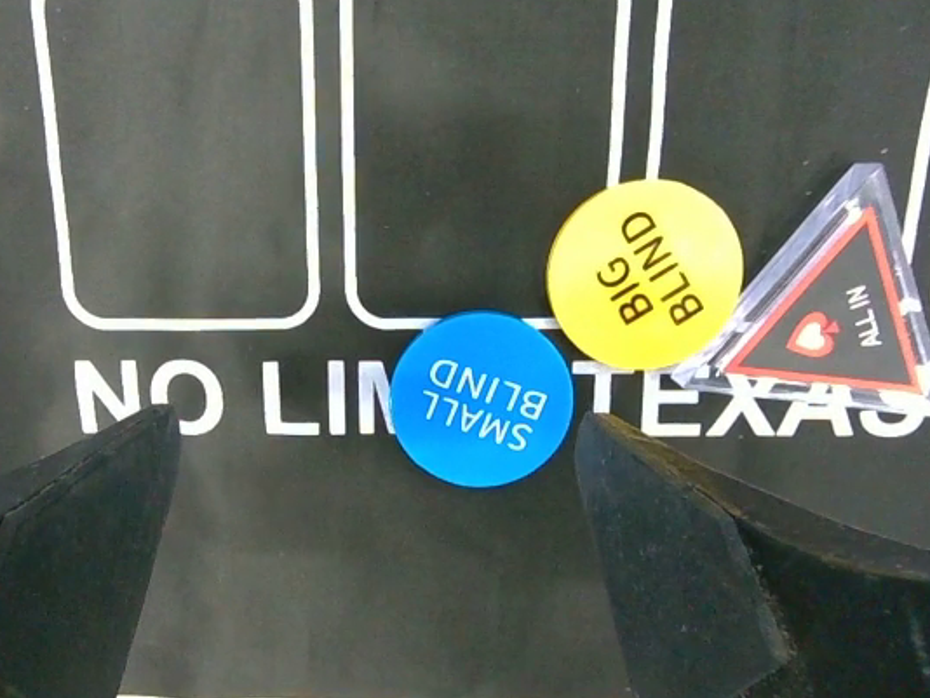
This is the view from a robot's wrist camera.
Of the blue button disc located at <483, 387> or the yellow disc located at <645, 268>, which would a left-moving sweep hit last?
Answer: the blue button disc
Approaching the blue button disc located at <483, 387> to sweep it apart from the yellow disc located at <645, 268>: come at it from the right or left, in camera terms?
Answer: right
